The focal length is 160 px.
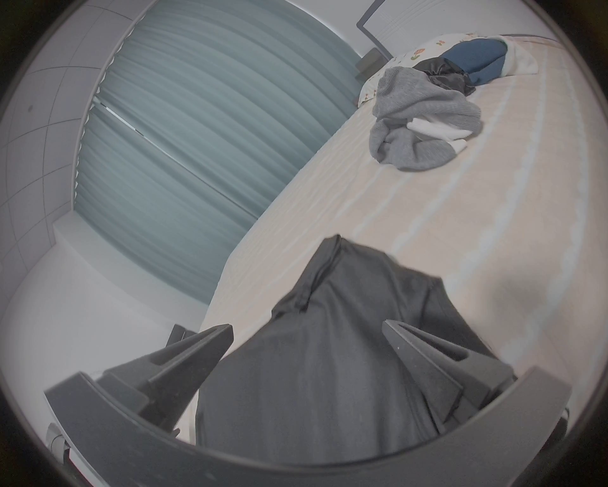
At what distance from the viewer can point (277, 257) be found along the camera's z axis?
444 mm

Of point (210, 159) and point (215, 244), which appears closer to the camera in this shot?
point (210, 159)

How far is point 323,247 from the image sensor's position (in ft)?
0.85

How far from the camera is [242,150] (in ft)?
3.87

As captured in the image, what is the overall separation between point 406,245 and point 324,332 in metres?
0.14

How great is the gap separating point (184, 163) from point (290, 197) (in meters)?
1.15

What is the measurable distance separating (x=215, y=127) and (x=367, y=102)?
1.13 meters

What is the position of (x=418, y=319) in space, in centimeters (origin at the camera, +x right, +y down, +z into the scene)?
(9.3, 6.1, 10.8)

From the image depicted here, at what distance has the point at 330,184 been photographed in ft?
1.49

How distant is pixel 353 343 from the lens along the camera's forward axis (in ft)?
0.47

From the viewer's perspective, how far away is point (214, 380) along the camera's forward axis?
1.020 feet

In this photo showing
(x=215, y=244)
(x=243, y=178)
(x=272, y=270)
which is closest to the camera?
(x=272, y=270)

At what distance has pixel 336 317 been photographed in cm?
17.8

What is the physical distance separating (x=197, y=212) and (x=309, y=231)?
148.8 cm

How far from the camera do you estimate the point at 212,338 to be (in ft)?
0.22

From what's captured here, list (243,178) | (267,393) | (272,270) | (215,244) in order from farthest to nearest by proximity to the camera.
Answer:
(215,244), (243,178), (272,270), (267,393)

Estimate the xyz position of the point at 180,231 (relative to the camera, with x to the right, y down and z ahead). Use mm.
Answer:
(-1302, -131, 1492)

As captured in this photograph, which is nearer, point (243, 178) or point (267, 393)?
point (267, 393)

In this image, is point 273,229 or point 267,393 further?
point 273,229

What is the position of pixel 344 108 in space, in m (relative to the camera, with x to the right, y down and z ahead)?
(0.334, -1.091, 1.080)

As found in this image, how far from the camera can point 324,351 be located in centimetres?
16.4

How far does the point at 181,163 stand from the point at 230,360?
1.57 metres

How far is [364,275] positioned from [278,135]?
1343mm
